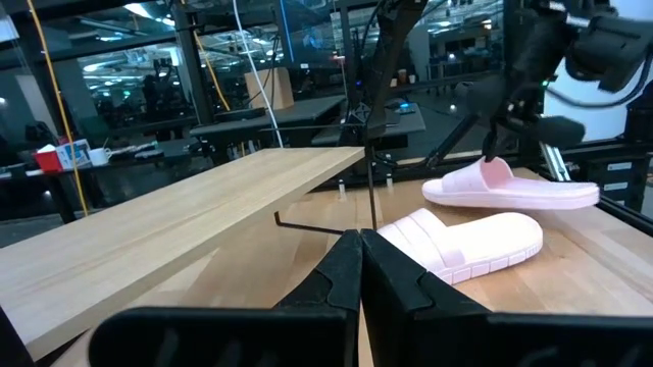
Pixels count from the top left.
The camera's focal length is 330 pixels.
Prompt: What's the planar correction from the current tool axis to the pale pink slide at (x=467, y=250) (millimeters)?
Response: Right 152 mm, down 147 mm.

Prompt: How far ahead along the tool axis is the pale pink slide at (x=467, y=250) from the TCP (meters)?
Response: 0.242 m.

